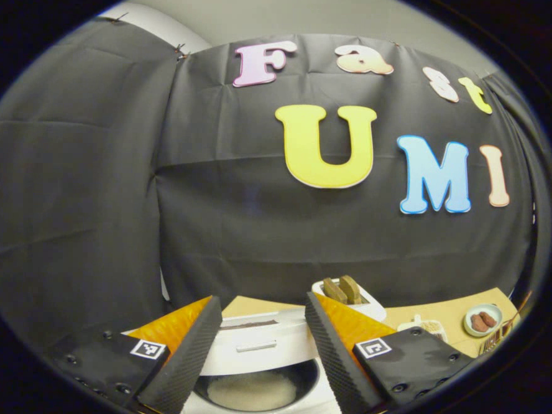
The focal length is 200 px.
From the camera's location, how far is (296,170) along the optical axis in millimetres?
614

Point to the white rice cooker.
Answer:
[262,412]

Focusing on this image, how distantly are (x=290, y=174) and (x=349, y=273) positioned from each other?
417 mm

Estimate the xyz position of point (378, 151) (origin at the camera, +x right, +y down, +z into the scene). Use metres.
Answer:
(0.338, -0.206, 0.566)

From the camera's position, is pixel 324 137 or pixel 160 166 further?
pixel 160 166

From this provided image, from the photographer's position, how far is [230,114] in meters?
0.660

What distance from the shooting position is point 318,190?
0.606 meters

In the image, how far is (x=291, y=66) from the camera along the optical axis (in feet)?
1.991

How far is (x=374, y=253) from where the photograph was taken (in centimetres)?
58.1

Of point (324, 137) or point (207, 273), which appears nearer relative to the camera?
point (324, 137)

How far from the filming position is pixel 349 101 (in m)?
0.568

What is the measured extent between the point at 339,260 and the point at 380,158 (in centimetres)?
39.6

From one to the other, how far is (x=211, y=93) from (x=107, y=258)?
0.834 m

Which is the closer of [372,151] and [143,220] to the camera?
[372,151]

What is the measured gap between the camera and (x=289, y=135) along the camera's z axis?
2.010 feet

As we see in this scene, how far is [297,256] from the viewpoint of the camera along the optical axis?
62.7 centimetres

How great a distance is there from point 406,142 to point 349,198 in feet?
0.998

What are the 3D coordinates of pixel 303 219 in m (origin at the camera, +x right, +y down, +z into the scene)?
(0.087, 0.045, 0.619)
